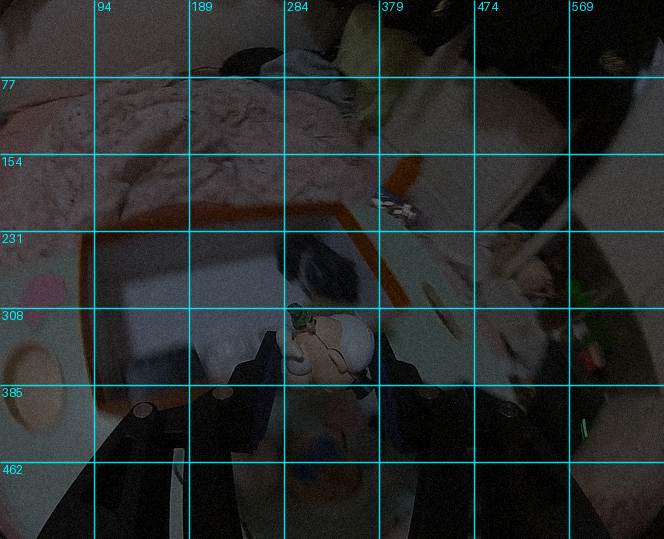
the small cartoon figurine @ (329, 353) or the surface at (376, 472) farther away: The surface at (376, 472).
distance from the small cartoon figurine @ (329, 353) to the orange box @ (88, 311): 15 centimeters.
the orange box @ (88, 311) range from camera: 12 centimeters.
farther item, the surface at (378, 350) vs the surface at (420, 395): The surface at (378, 350).
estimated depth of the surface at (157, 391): 14 centimeters.
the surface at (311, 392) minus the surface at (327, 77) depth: -74 centimeters.
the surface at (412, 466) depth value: 20 centimeters.
